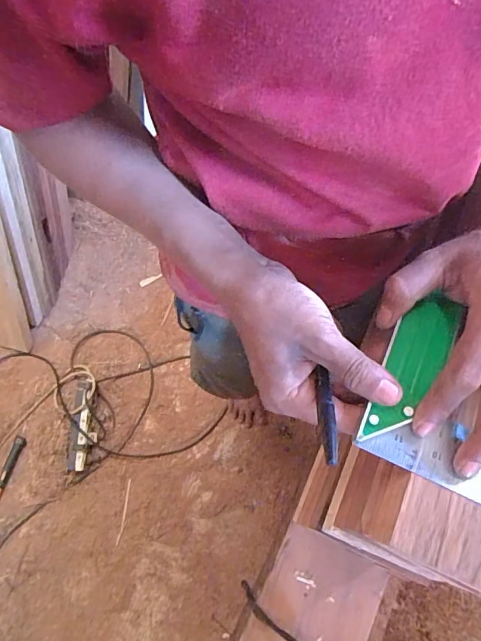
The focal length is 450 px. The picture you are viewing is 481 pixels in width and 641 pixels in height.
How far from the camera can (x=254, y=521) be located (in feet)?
3.90

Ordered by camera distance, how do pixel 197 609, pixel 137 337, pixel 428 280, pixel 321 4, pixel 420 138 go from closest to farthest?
1. pixel 321 4
2. pixel 420 138
3. pixel 428 280
4. pixel 197 609
5. pixel 137 337

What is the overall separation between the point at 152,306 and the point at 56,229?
0.36m

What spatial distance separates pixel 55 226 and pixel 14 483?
0.73 meters

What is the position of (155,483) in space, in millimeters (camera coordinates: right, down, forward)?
(-235, 454, 1223)

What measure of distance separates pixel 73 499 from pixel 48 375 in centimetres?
36.4

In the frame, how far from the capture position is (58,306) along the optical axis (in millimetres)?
1399

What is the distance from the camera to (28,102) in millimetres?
297

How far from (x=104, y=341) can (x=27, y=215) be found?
41.4 cm

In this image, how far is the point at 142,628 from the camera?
1.11 m

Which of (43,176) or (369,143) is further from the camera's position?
(43,176)

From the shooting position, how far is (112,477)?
1220mm

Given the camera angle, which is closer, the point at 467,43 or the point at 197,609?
the point at 467,43

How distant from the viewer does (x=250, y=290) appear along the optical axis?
279 mm

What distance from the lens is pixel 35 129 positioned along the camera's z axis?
316 mm

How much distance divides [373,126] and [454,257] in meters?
0.11

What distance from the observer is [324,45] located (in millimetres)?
190

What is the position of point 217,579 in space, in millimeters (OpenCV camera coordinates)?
(-59, 669, 1136)

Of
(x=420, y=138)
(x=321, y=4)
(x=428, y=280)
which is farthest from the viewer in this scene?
(x=428, y=280)

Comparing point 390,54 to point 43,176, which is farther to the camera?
point 43,176

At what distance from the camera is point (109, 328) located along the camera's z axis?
138.1 cm

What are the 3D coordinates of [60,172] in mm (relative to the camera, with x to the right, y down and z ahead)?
(-134, -109, 333)

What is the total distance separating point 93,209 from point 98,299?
1.067 ft
